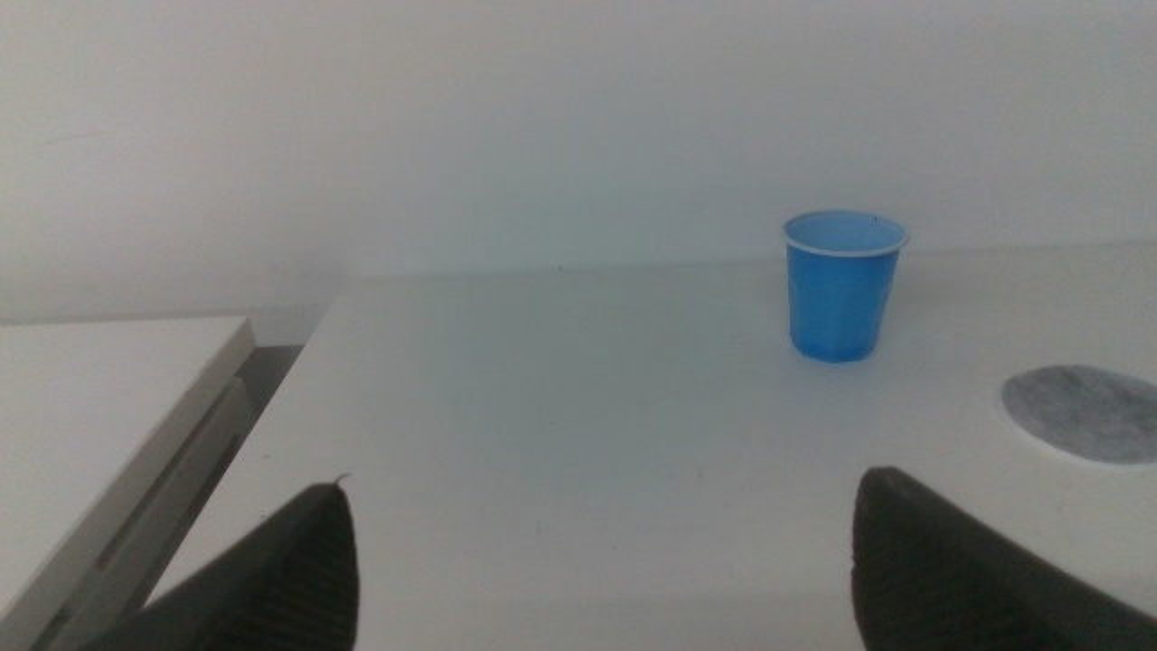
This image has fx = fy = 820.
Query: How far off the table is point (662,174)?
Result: 0.074 m
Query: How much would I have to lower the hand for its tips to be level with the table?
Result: 0.178 m
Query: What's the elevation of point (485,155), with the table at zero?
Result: 0.095 m
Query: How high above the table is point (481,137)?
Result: 0.109 m
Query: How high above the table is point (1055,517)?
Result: 0.000 m
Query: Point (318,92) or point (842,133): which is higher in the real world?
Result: point (318,92)
